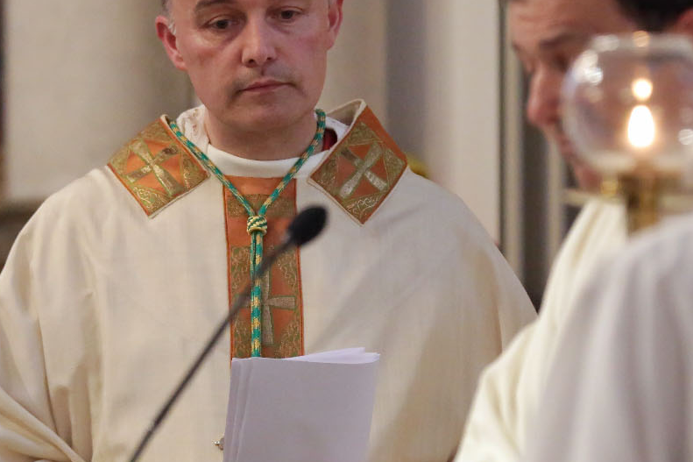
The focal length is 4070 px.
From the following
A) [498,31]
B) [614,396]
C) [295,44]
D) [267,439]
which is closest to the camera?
[614,396]

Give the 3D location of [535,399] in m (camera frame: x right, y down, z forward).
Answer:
(0.21, 0.18, 4.43)

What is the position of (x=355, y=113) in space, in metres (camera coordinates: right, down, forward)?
(0.02, -0.23, 7.82)

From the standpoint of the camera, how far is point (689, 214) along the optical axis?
13.6 feet

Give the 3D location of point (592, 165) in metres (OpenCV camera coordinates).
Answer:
(0.23, -0.06, 3.81)

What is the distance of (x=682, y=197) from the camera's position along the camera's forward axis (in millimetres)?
4546

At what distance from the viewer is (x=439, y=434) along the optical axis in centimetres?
725

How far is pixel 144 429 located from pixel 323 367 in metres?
1.14

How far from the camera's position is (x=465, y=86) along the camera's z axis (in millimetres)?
11080

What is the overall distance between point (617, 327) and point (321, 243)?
4.17 meters

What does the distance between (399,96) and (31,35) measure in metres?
1.46

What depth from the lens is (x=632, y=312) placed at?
11.3ft

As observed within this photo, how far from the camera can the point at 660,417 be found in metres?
3.42

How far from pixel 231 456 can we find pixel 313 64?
4.49 ft

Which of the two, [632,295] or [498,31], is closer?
[632,295]

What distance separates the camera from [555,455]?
3.48 m

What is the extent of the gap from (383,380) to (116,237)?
0.65 m

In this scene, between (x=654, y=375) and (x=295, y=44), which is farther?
(x=295, y=44)

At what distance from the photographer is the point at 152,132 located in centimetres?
787

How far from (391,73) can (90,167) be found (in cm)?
108

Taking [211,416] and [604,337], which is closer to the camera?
[604,337]

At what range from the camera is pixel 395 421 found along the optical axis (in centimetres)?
719

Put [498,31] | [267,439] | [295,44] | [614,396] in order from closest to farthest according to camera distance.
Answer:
[614,396], [267,439], [295,44], [498,31]
